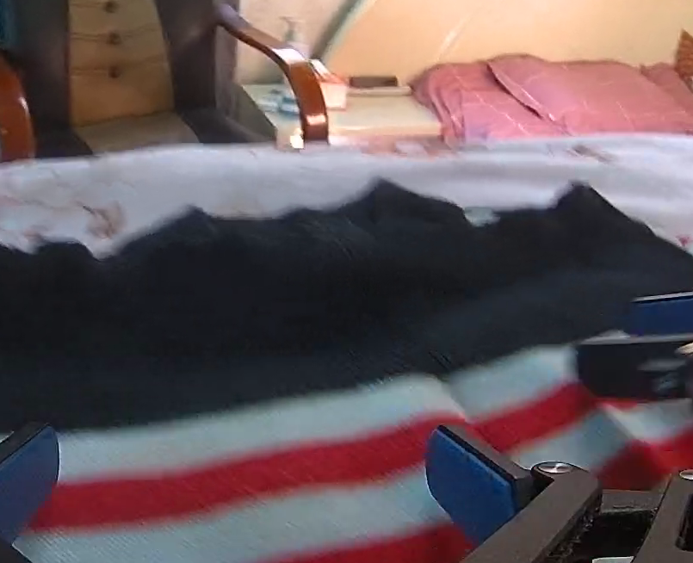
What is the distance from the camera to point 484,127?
1552mm

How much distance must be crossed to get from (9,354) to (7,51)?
106.5 centimetres

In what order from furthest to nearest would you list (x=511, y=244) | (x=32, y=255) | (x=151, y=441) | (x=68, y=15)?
(x=68, y=15)
(x=511, y=244)
(x=32, y=255)
(x=151, y=441)

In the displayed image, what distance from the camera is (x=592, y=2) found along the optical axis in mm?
1815

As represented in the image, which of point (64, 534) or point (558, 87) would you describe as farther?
point (558, 87)

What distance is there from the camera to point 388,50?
1670mm

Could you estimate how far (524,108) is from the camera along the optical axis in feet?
5.334

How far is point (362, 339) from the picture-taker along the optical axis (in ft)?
0.792

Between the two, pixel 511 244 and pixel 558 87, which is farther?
pixel 558 87

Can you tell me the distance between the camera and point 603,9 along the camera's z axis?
1.848 meters

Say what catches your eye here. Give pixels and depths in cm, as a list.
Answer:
- dark armchair (107, 17): 110.9 cm

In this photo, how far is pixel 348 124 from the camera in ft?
4.904

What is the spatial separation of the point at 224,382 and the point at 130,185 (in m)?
0.128

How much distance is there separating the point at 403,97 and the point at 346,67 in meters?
0.171

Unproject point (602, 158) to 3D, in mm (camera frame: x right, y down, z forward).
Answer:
(187, -87, 438)

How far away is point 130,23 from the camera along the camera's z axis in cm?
114.1

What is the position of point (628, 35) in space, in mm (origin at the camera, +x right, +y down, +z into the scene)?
(976, -809, 1934)

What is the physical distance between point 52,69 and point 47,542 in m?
1.142
